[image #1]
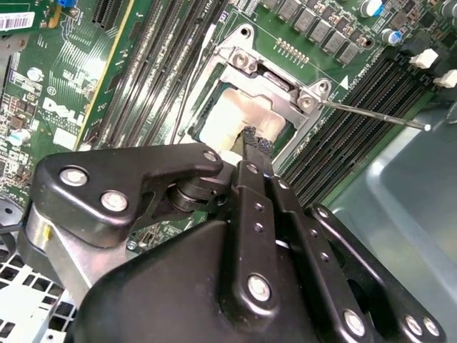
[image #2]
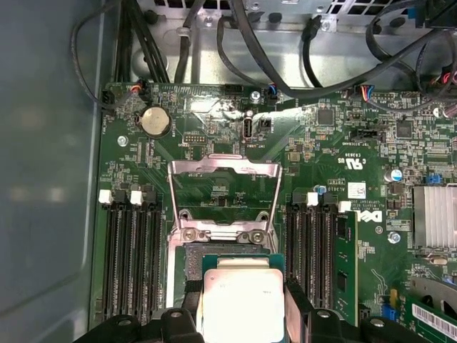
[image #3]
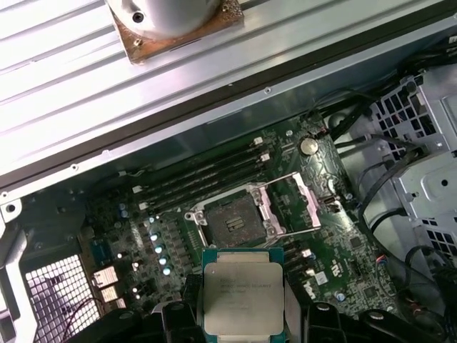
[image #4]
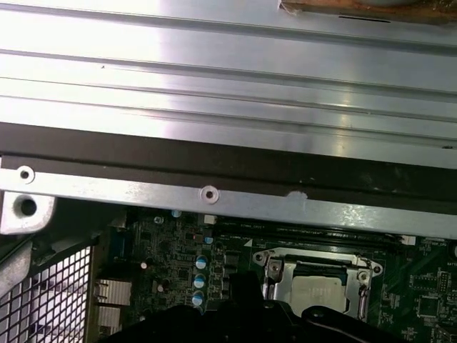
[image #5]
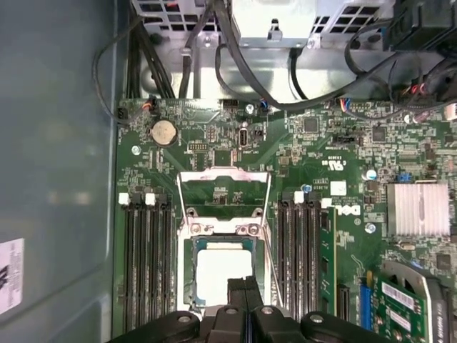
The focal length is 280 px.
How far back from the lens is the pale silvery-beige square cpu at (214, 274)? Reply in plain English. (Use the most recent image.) That's 0.222m.
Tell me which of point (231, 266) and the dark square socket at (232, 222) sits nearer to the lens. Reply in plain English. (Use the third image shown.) The closer one is point (231, 266).
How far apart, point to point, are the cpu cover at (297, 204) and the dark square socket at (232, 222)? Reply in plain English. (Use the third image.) Roughly 0.077m in a straight line.
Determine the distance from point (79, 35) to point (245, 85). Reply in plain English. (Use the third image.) It's about 0.300m.
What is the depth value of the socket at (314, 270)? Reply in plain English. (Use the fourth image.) Estimated at 0.218m.
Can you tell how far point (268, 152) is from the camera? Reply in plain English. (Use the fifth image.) About 0.237m.
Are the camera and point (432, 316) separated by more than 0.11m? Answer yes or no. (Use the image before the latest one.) yes
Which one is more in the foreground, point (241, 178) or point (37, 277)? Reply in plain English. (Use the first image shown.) Point (241, 178) is nearer the lens.
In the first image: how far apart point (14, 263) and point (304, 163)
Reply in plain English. Somewhere around 0.255m.
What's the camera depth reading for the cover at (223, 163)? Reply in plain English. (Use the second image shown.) Its depth is about 0.149m.
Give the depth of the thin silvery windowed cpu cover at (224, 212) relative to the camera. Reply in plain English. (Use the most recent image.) Depth: 0.234m.
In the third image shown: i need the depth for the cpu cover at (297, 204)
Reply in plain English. Around 0.330m.
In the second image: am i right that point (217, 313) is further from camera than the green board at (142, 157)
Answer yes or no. no
